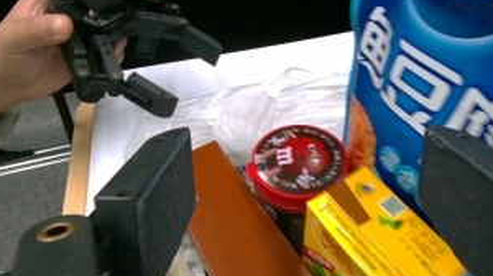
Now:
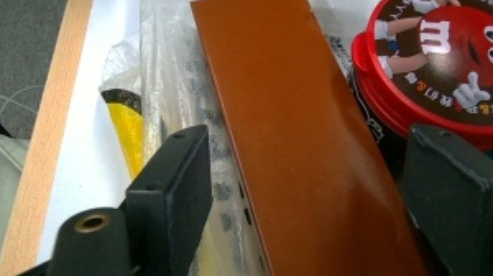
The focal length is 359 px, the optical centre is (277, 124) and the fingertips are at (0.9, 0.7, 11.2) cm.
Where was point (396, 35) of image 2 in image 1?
[266, 159]
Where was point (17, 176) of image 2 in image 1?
out of view
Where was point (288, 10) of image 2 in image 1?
[212, 158]
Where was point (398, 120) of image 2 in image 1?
[279, 203]
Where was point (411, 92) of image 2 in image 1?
[277, 186]
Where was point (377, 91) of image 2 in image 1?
[263, 190]
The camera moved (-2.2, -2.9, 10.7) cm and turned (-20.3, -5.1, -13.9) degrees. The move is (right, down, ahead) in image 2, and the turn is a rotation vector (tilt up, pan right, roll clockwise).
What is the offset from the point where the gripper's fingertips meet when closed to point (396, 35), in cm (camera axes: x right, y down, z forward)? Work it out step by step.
In image 1: (266, 159)
Lens distortion: small
Corrected for the turn = (266, 159) rotated by (20.3, 5.1, 13.9) degrees = (306, 31)
Disparity in x = 306 - 396 = -90 px
Pixels from centre = 306 - 277 = 29 px
Depth = (focal length * move right - pixels from centre * move ahead) / disparity = (359 * (-2.2) - 29 * 10.7) / (-90) = (-789.8 - 310.3) / (-90) = -1100.1 / (-90) = 12.2 cm
Right of the camera = (x - centre x) * depth / focal length = (396 - 277) * 12.2 / 359 = 4.0 cm
Down from the camera = (y - centre y) * depth / focal length = (35 - 124) * 12.2 / 359 = -3.0 cm
From the fingertips = (right, down, depth) - fingertips = (4.0, -3.0, 12.2) - (0.9, 0.7, 11.2) = (3.1, -3.7, 1.0) cm
Between the fingers? no
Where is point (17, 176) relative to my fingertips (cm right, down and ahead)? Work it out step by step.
In image 1: out of view, so can't triangulate
Depth ≈ 26.1 cm
Right of the camera ≈ -19.1 cm
Down from the camera ≈ 3.8 cm
From the fingertips = (right, down, depth) - fingertips = (-19.1, 3.8, 26.1) - (0.9, 0.7, 11.2) = (-20.0, 3.1, 14.9) cm
Between the fingers? no
